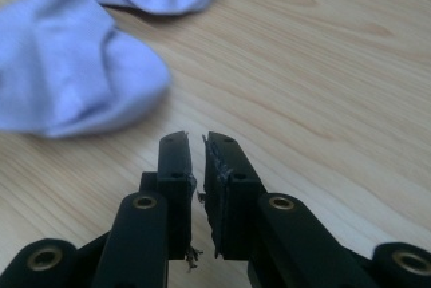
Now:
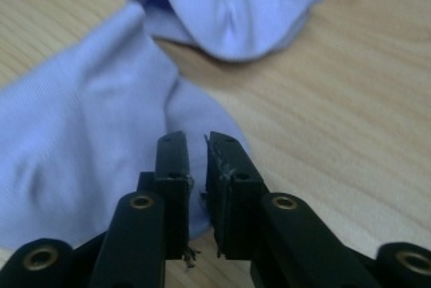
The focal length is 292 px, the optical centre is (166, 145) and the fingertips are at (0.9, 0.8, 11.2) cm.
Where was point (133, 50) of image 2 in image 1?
[76, 3]
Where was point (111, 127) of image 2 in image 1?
[59, 54]
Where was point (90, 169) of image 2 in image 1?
[41, 81]
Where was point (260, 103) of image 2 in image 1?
[183, 48]
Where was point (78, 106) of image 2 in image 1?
[31, 36]
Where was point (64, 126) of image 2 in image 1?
[20, 47]
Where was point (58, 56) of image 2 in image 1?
[14, 1]
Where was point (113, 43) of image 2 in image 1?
out of view
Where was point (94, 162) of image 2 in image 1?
[45, 77]
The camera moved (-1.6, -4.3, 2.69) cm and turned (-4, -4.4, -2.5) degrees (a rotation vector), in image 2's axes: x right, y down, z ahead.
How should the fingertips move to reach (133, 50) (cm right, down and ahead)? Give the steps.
Match in image 1: (76, 3)
Lens distortion: small
Without the rotation = (76, 3) rotated by (4, 4.4, 2.5) degrees = (104, -23)
Shift in y = -23 − 50 = -73 px
Pixels from centre = -23 − 145 = -168 px
Depth = (focal length × move down − pixels from centre × move ahead) / shift = (292 × (-4.3) − (-168) × 2.69) / (-73) = (-1255.6 − (-451.92)) / (-73) = -803.68 / (-73) = 11.0 cm
Right of the camera = (x − centre x) × depth / focal length = (133 − 166) × 11.0 / 292 = -1.2 cm
Down from the camera = (y − centre y) × depth / focal length = (50 − 145) × 11.0 / 292 = -3.6 cm
From the fingertips = (right, down, depth) − fingertips = (-1.2, -3.6, 11.0) − (0.9, 0.8, 11.2) = (-2.1, -4.4, -0.2) cm
Between the fingers? no
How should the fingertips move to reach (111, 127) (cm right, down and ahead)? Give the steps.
Match in image 1: (59, 54)
Lens distortion: small
Without the rotation = (59, 54) rotated by (4, 4.4, 2.5) degrees = (86, 29)
Shift in y = 29 − 127 = -98 px
Pixels from centre = 29 − 145 = -116 px
Depth = (focal length × move down − pixels from centre × move ahead) / shift = (292 × (-4.3) − (-116) × 2.69) / (-98) = (-1255.6 − (-312.04)) / (-98) = -943.56 / (-98) = 9.6 cm
Right of the camera = (x − centre x) × depth / focal length = (111 − 166) × 9.6 / 292 = -1.8 cm
Down from the camera = (y − centre y) × depth / focal length = (127 − 145) × 9.6 / 292 = -0.6 cm
From the fingertips = (right, down, depth) − fingertips = (-1.8, -0.6, 9.6) − (0.9, 0.8, 11.2) = (-2.7, -1.4, -1.6) cm
Between the fingers? maybe
